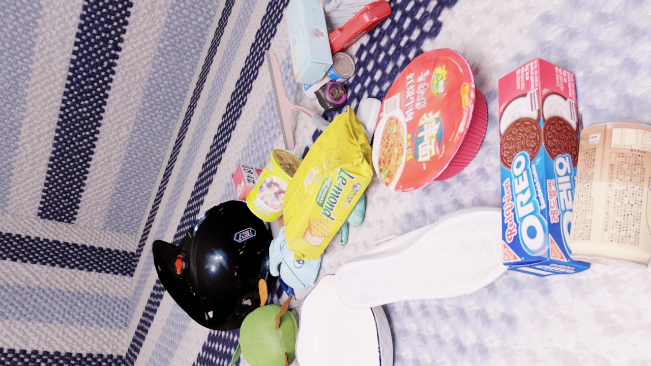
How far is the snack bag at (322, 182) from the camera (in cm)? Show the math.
Opposite edges: (364, 125), (287, 246)
True size: about 24.3 cm
Size in the image = sqrt((364 - 287)^2 + (246 - 125)^2) = 143 px
Focal length: about 470 px
Depth = focal length * true size / size in the image = 470 * 24.3 / 143 = 79.9 cm
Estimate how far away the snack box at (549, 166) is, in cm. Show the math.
Opposite edges: (533, 59), (547, 275)
True size: about 21.3 cm
Size in the image = sqrt((547 - 533)^2 + (275 - 59)^2) = 216 px
Depth = focal length * true size / size in the image = 470 * 21.3 / 216 = 46.3 cm
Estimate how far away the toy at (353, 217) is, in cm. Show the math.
Opposite edges: (365, 202), (339, 242)
True size: about 8.1 cm
Size in the image = sqrt((365 - 339)^2 + (242 - 202)^2) = 48 px
Depth = focal length * true size / size in the image = 470 * 8.1 / 48 = 79.3 cm
